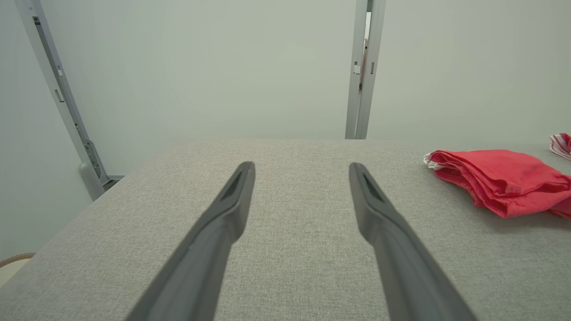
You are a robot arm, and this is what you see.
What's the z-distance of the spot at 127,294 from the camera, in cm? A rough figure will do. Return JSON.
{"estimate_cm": 23}

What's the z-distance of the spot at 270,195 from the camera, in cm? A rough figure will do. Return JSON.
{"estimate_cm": 34}

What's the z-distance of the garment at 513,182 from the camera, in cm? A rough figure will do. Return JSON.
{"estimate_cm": 26}

